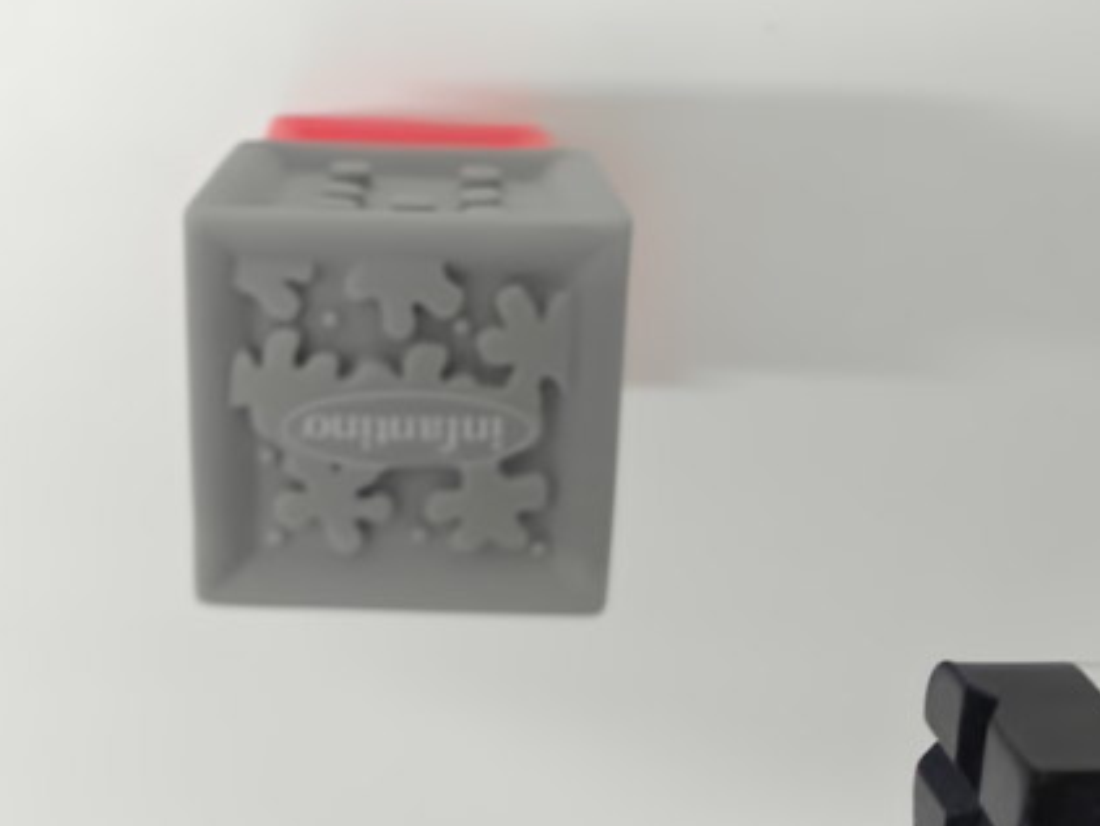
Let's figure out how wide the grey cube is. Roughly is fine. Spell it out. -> Five centimetres.
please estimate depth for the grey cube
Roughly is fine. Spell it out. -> Sixteen centimetres.
